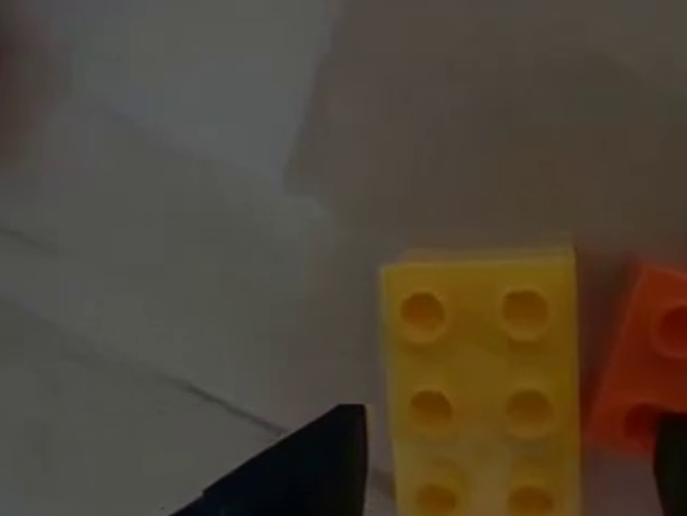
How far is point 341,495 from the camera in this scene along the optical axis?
88mm

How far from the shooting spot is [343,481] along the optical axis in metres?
0.088

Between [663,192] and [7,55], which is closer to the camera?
[663,192]

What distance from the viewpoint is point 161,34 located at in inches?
5.69

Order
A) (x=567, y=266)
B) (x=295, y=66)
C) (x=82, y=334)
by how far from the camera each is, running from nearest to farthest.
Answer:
(x=567, y=266) < (x=295, y=66) < (x=82, y=334)

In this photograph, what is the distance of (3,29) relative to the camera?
0.506 ft

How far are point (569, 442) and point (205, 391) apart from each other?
0.078 m

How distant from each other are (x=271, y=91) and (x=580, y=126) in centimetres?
5.8

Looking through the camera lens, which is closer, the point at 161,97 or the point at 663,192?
the point at 663,192

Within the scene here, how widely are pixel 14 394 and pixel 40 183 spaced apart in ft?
0.155

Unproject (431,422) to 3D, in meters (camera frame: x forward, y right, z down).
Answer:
(0.115, 0.015, 0.027)

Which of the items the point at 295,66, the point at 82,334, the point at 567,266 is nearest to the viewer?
the point at 567,266

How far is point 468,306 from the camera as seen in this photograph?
0.356 ft

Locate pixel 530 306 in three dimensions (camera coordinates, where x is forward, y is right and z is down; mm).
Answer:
(107, 29, 7)

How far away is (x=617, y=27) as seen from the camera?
119mm

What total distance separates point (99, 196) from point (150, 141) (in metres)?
0.016

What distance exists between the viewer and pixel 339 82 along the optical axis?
135mm

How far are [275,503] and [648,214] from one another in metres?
0.085

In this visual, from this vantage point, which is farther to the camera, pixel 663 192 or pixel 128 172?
pixel 128 172

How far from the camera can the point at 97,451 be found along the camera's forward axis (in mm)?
162

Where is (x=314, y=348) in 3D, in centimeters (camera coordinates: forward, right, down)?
(14.4, -0.5, 1.8)

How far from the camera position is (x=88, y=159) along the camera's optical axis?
0.501 ft

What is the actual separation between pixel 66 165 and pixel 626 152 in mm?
110
